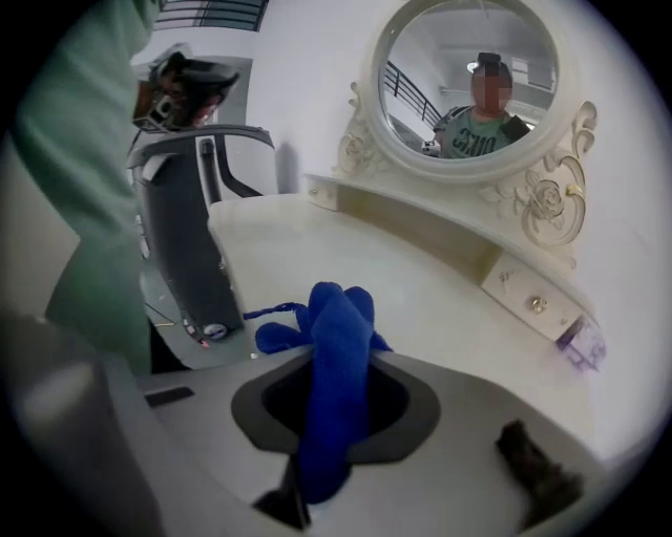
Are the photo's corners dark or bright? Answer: The corners are dark, as in a fisheye view.
The tabletop near x=420, y=282 from the surface at x=214, y=275, distance? No need to be exact. Answer: The tabletop near x=420, y=282 and the surface at x=214, y=275 are 82 cm apart.
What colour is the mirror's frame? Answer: The mirror's frame is white or cream.
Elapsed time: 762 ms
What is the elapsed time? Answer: 762 ms
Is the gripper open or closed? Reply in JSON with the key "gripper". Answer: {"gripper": "closed"}
